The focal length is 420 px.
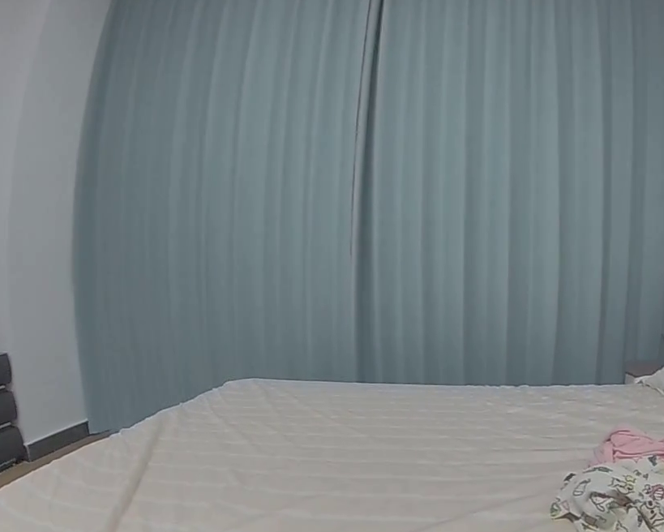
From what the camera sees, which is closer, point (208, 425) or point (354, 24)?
point (208, 425)

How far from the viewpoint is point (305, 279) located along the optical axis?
2042mm

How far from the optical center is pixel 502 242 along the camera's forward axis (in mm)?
1757

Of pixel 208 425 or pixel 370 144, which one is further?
pixel 370 144

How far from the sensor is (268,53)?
85.78 inches

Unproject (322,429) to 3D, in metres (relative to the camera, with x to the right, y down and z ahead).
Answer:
(-0.042, 0.416, 1.073)

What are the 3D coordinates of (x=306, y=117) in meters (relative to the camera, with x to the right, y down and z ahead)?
(-0.143, -0.696, 2.088)

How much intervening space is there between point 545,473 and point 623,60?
1953 millimetres

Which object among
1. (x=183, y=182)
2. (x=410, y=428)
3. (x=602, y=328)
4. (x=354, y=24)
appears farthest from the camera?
(x=183, y=182)

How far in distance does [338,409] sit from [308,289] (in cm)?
84.6

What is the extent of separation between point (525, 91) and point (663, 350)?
1.400 meters

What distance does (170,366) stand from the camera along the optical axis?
89.48 inches

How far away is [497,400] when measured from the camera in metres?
1.238

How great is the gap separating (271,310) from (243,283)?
0.636 ft

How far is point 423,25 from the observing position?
6.386 feet

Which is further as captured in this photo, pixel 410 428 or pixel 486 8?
pixel 486 8

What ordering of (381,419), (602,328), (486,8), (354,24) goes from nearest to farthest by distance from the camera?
(381,419) < (602,328) < (486,8) < (354,24)

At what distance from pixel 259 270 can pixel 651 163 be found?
191.2cm

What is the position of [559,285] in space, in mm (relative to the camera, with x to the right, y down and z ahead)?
(974, 53, 1667)

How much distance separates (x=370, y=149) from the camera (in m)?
1.976

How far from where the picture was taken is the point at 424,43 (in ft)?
6.356

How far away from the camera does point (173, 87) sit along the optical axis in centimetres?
234.5

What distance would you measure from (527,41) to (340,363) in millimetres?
1740
